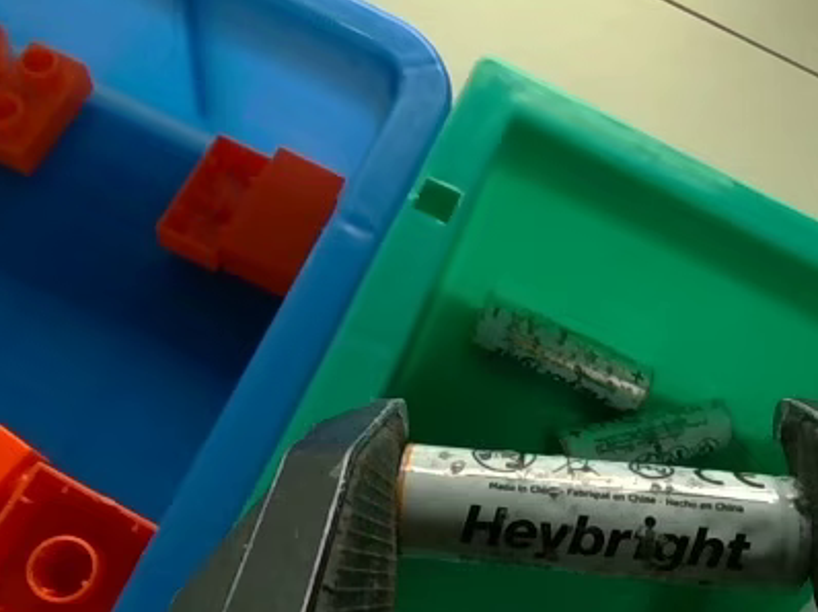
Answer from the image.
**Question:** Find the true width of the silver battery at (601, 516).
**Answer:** Just about 1.3 centimetres.

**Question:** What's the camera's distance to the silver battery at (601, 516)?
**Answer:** Somewhere near 9.3 centimetres.

